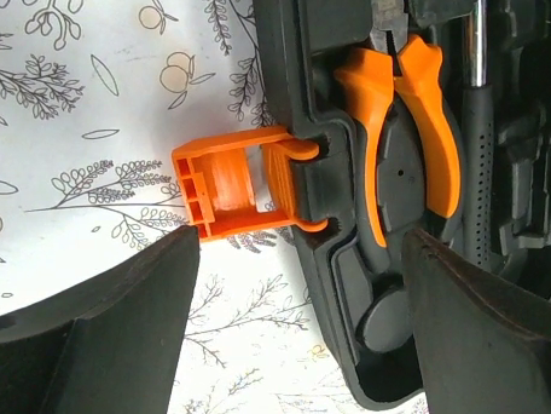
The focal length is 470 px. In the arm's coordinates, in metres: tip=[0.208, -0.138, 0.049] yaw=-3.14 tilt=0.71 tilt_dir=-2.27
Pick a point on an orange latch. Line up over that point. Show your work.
Orange latch: at (212, 165)
Going straight down, the gripper lands at: (260, 204)
Error right in the image ≈ -0.017 m
Error up in the image ≈ 0.017 m
Image right, in the arm's axes = (cos(yaw), sin(yaw)) = (cos(-3.14), sin(-3.14)) = (-1.000, -0.002)
Image up, in the arm's axes = (-sin(yaw), cos(yaw)) = (0.002, -1.000)
Move = error right × image right + error up × image up = -0.017 × (-1.000, -0.002) + 0.017 × (0.002, -1.000) = (0.017, -0.017) m
Goal = tip + move = (0.208, -0.138) + (0.017, -0.017) = (0.225, -0.155) m
Distance to move = √(0.017² + (-0.017)²) = 0.024 m
Already lined up (within 0.02 m)? 0.024 ≥ 0.02, so no
